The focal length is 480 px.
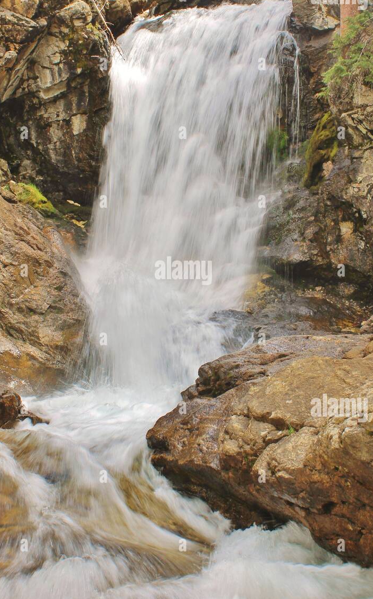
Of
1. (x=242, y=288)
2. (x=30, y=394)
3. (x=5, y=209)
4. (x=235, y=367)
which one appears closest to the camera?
(x=235, y=367)

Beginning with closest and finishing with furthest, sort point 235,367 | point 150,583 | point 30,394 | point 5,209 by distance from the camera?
point 150,583, point 235,367, point 30,394, point 5,209

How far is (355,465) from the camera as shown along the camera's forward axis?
361cm

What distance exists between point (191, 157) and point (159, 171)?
970 millimetres

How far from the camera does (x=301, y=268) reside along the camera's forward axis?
10.6m

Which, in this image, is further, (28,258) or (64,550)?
(28,258)

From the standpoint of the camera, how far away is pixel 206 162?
13.1m

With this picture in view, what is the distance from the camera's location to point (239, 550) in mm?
4311

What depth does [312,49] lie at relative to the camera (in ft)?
42.0

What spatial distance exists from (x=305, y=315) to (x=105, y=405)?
14.3 feet

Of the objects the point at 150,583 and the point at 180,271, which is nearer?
the point at 150,583

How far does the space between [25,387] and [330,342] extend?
464cm

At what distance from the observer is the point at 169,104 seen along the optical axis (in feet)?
45.1

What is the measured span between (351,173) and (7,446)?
8.31 metres

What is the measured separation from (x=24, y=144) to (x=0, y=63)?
2540mm

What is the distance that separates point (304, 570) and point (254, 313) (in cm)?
614

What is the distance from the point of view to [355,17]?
9476mm

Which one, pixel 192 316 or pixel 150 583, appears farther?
pixel 192 316

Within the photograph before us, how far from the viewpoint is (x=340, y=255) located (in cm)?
1019

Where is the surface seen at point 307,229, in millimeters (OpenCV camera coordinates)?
(2713, -1581, 10802)

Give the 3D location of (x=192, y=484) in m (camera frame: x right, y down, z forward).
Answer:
(0.06, 1.94, 5.05)

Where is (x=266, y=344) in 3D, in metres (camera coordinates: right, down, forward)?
(1.11, 0.63, 6.72)

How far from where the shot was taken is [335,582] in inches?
151
